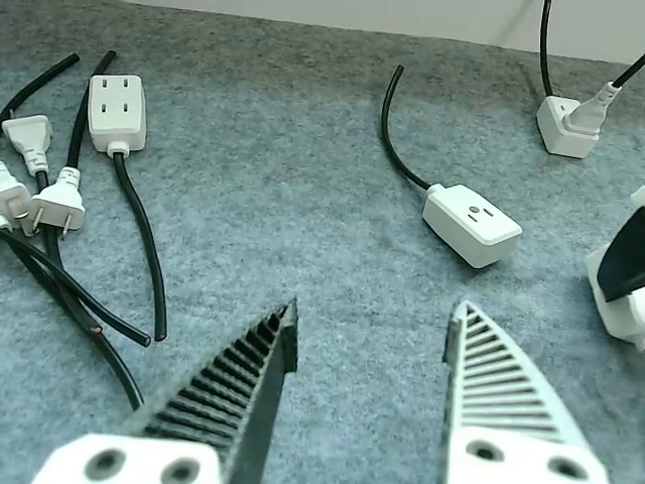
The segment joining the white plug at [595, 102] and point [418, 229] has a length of 16.0 centimeters.
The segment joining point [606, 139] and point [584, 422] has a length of 24.4 centimeters.
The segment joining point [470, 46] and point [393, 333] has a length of 31.6 centimeters.
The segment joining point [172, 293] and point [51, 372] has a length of 5.7 centimeters.
